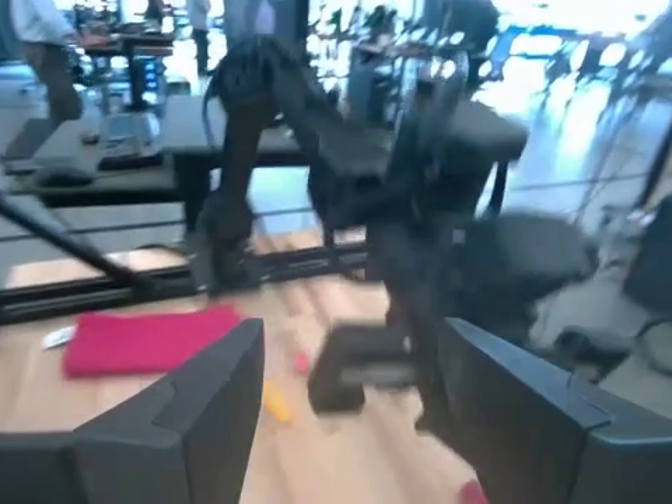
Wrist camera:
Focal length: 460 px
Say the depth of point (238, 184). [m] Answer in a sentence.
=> The camera sees point (238, 184) at a depth of 0.666 m.
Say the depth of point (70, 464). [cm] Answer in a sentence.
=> Measured from the camera, point (70, 464) is 3.3 cm away.
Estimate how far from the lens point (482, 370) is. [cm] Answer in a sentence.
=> The range from the camera to point (482, 370) is 8.6 cm.
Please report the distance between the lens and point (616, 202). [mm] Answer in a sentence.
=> In this image, the depth of point (616, 202) is roughly 3566 mm.
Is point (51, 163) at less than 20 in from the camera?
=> No
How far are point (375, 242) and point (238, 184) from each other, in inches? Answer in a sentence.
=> The distance from point (375, 242) to point (238, 184) is 16.1 in.
